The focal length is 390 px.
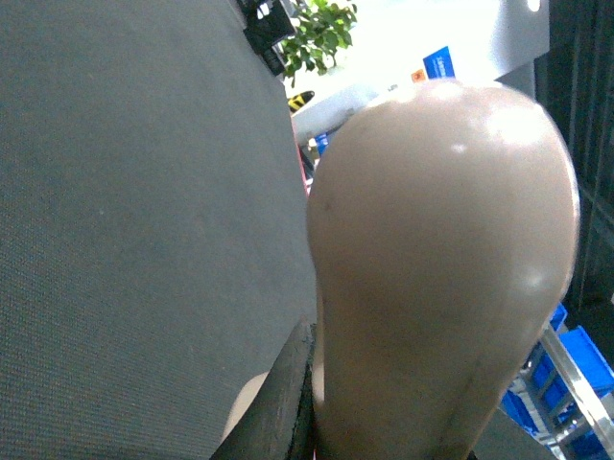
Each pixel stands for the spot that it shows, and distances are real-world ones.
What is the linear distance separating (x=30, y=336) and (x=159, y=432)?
0.321 ft

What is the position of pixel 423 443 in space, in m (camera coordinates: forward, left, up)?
(0.063, -0.018, -0.034)

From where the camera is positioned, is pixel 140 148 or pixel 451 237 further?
pixel 140 148

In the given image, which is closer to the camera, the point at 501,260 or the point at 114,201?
the point at 501,260

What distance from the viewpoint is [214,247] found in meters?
0.41

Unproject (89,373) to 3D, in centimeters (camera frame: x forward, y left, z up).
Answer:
(21.8, 12.9, -7.7)

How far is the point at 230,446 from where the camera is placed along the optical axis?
0.06 metres

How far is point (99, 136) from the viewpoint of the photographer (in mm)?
320

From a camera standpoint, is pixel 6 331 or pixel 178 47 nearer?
pixel 6 331

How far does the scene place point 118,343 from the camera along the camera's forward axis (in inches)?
9.61

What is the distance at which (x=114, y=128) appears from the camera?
344 millimetres

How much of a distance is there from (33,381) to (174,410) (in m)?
0.09

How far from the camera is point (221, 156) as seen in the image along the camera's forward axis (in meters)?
0.54

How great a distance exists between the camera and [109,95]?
1.191 feet

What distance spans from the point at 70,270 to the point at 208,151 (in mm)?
303

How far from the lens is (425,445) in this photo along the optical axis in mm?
63

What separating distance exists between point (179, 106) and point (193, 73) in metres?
0.13

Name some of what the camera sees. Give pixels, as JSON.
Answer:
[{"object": "blue sign", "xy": [440, 62]}, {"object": "potted plant", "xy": [321, 33]}]
